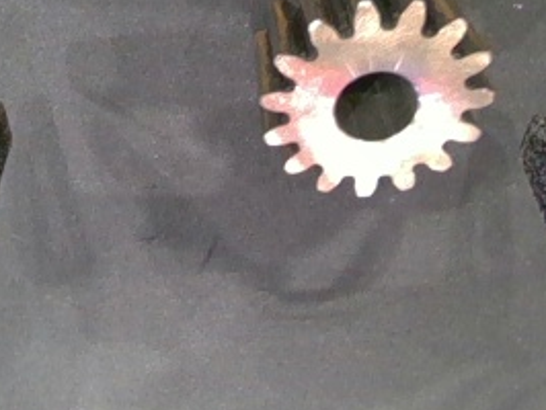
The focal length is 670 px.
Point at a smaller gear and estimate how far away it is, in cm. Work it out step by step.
Pixel: (382, 93)
Opposite edges: (272, 144), (454, 14)
Apparent size = √((454 − 272)² + (144 − 14)²) = 224 px
Real size ≈ 3.9 cm
Distance = focal length × real size ÷ apparent size = 670 × 3.9 ÷ 224 = 11.7 cm
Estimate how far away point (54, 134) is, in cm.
15.4
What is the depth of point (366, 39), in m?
0.11
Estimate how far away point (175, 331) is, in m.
0.20
